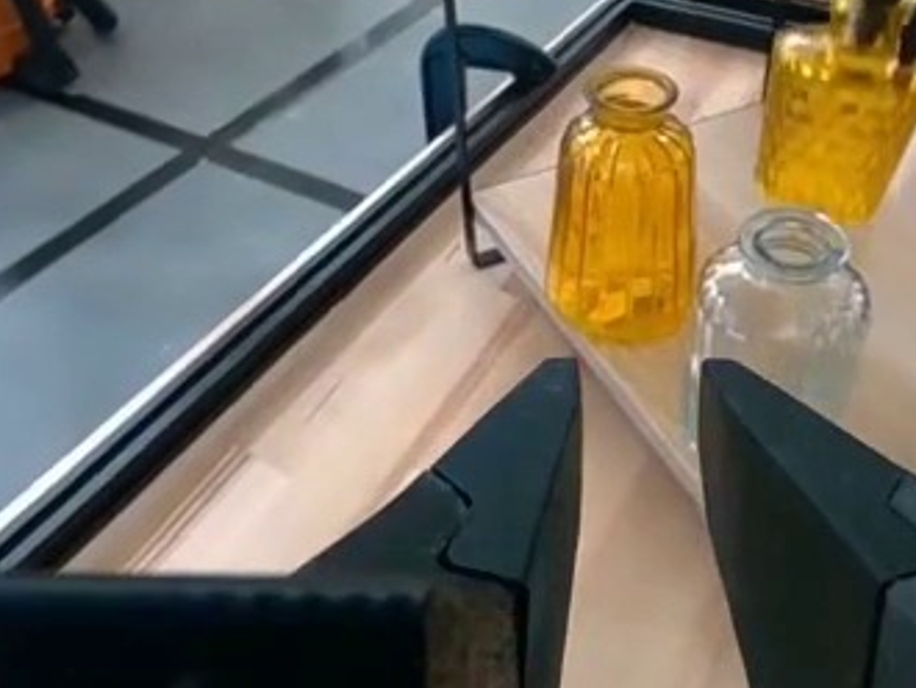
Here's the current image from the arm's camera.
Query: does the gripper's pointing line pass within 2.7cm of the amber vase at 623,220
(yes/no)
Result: No
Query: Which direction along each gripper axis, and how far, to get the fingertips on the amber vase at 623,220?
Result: Right by 1.0cm; down by 5.9cm; forward by 24.6cm
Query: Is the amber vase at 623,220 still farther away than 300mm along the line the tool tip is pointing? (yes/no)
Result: No
